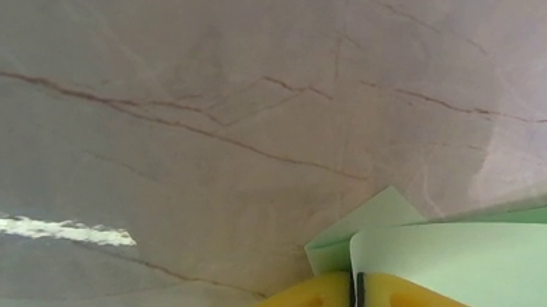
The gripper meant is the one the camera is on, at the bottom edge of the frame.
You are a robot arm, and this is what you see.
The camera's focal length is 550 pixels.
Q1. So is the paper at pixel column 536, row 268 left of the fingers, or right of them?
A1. right

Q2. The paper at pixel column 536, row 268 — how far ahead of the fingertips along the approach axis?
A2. 0.7in

